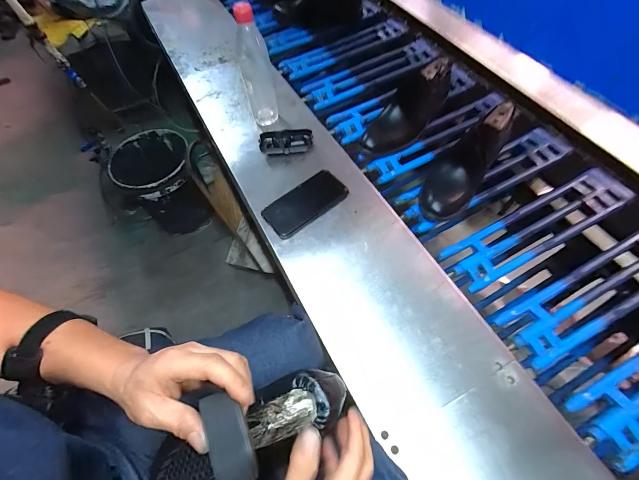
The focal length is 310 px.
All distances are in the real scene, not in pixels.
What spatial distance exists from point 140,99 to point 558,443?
191.8cm

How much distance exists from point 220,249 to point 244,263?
0.497 feet

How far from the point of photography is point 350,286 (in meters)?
0.51

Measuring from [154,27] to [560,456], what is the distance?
1438mm

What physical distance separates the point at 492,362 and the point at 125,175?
147.1 cm

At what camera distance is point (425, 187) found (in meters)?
0.62

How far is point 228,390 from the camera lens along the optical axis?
240 mm

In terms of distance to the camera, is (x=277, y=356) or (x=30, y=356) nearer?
(x=30, y=356)

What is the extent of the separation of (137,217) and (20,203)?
729mm

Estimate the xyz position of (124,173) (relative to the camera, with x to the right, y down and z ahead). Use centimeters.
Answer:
(-84.6, -28.8, 132.7)

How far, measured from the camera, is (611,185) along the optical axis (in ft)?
2.06

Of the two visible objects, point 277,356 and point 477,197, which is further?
point 477,197

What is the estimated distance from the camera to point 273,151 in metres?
0.65

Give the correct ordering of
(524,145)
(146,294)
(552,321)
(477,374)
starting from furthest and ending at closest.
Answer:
(146,294)
(524,145)
(552,321)
(477,374)

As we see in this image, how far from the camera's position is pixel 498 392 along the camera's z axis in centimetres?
43.0

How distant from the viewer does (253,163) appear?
0.70 metres

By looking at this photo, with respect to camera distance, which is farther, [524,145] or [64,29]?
[64,29]

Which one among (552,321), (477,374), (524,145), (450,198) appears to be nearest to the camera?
(477,374)

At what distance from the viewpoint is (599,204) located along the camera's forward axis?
616 millimetres

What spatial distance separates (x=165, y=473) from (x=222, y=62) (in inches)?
36.23

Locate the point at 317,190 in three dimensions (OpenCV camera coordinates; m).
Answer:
(-0.004, -0.095, 0.602)

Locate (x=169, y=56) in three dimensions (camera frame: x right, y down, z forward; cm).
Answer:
(-41.9, -51.2, 87.0)

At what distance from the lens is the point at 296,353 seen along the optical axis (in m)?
0.41
